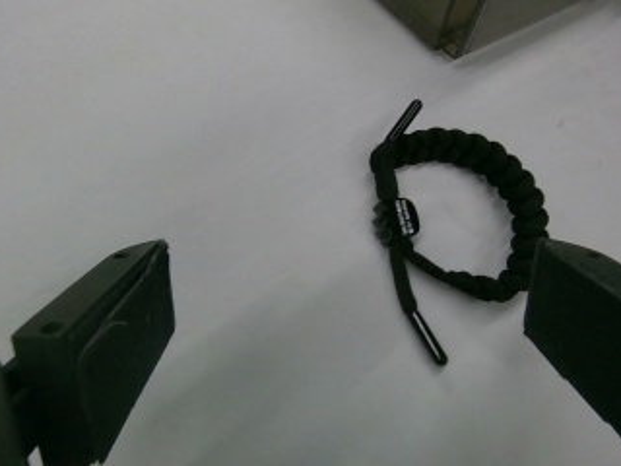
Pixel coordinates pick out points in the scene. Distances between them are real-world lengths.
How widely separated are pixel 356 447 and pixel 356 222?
7.2cm

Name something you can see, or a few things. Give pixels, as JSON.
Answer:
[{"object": "black braided bracelet", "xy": [468, 212]}]

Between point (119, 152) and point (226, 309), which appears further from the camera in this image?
point (119, 152)

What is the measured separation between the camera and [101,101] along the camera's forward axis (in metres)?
0.17

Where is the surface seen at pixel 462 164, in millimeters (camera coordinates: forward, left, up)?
(159, -58, 26)

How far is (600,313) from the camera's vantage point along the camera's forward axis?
0.239ft

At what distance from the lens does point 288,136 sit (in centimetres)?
16.5

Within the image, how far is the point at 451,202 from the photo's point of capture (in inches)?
6.10

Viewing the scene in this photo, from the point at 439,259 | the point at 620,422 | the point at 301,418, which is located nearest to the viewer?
the point at 620,422

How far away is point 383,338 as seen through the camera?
131 mm

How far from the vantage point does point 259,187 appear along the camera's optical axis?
0.15 m

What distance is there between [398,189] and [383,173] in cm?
1.3

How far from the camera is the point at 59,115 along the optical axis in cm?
16.3

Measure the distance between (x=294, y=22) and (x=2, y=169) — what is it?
136 millimetres

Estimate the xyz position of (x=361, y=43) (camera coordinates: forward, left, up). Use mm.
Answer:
(191, -23, 86)

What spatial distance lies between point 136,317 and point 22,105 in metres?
0.14

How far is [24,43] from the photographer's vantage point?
17.9cm

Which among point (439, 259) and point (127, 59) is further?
point (127, 59)
